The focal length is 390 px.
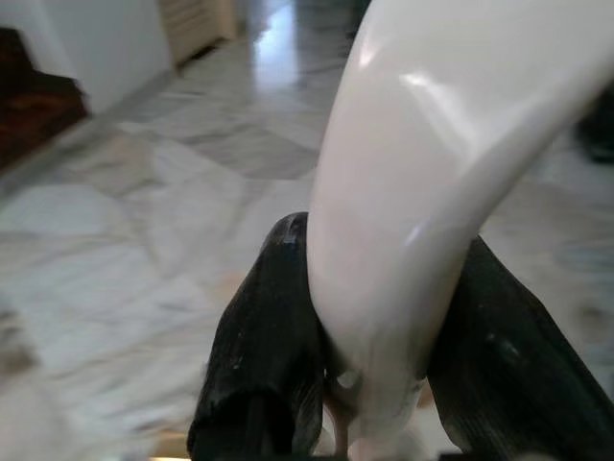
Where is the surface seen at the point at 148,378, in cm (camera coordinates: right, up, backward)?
(-36.2, -34.4, -89.2)

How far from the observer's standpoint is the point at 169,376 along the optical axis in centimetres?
89.5

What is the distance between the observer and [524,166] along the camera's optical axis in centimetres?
7.0

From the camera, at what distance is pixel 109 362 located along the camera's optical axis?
91.9 centimetres

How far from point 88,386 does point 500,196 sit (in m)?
1.04

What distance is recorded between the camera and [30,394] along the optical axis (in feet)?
2.89

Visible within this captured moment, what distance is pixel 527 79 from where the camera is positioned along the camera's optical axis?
0.06 metres

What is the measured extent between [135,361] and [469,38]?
3.337 ft

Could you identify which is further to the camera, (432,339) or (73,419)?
(73,419)

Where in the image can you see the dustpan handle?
[432, 173]

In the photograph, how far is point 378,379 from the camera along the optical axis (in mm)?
65

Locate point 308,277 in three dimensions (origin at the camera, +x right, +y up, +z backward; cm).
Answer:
(0.0, -0.8, -6.2)

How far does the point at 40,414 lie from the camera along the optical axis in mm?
855

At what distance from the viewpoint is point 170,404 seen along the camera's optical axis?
0.86 metres

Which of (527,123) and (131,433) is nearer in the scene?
(527,123)

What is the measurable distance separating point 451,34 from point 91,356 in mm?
1073
